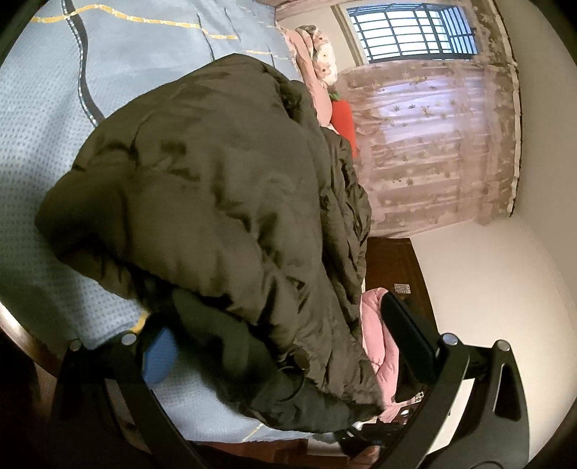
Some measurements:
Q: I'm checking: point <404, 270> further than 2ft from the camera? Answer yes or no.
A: yes
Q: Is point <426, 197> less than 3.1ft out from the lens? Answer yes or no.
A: no
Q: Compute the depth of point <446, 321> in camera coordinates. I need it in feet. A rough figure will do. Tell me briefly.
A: About 4ft from the camera.
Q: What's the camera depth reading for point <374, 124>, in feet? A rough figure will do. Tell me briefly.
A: Roughly 5ft from the viewpoint.
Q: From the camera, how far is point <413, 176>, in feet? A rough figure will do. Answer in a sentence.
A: It's about 6ft away.
